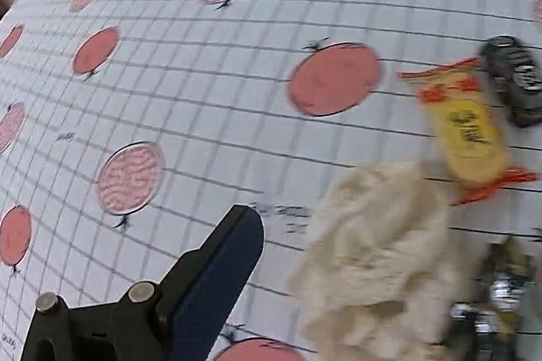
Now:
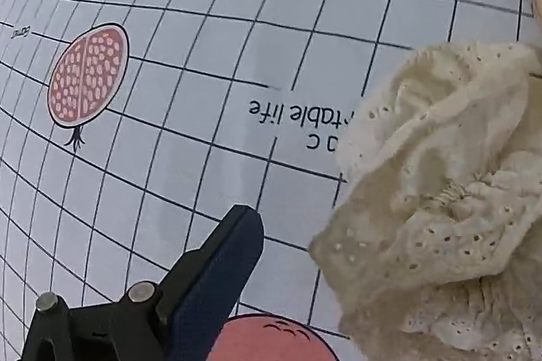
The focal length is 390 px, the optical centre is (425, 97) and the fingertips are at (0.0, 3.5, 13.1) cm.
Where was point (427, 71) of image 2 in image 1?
[358, 182]
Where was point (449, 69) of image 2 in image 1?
[372, 180]
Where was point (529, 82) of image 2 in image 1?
[415, 187]
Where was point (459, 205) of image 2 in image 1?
[370, 262]
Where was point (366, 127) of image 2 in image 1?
[321, 218]
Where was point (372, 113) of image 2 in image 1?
[324, 209]
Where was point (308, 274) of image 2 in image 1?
[290, 311]
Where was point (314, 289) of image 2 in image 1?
[294, 321]
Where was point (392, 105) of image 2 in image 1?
[334, 204]
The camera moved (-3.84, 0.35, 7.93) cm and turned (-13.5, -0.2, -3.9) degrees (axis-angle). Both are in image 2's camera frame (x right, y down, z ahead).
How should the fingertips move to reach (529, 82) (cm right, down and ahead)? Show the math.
Same point in image 1: (415, 187)
Lens distortion: small
Corrected for the turn = (415, 187) rotated by (13.5, 0.2, 3.9) degrees = (414, 93)
Parallax in x = 414 - 529 = -115 px
Pixels from centre = 414 - 425 = -11 px
Depth = (focal length × move right - pixels from centre × move ahead) / parallax = (390 × (-3.84) - (-11) × 7.93) / (-115) = (-1497.6 - (-87.23)) / (-115) = -1410.37 / (-115) = 12.3 cm
Right of the camera = (x - centre x) × depth / focal length = (529 - 425) × 12.3 / 390 = 3.3 cm
Down from the camera = (y - centre y) × depth / focal length = (82 - 97) × 12.3 / 390 = -0.5 cm
From the fingertips = (right, down, depth) - fingertips = (3.3, -0.5, 12.3) - (0.0, 3.5, 13.1) = (3.3, -4.0, -0.8) cm
Is that point where the fingertips would close? no
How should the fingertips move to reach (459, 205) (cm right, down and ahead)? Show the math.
Same point in image 1: (370, 262)
Lens distortion: too large to triangulate
Estimated depth ≈ 10.3 cm
Right of the camera = (x - centre x) × depth / focal length = (459 - 425) × 10.3 / 390 = 0.9 cm
Down from the camera = (y - centre y) × depth / focal length = (205 - 97) × 10.3 / 390 = 2.9 cm
From the fingertips = (right, down, depth) - fingertips = (0.9, 2.9, 10.3) - (0.0, 3.5, 13.1) = (0.9, -0.6, -2.8) cm
Is that point where the fingertips would close? maybe
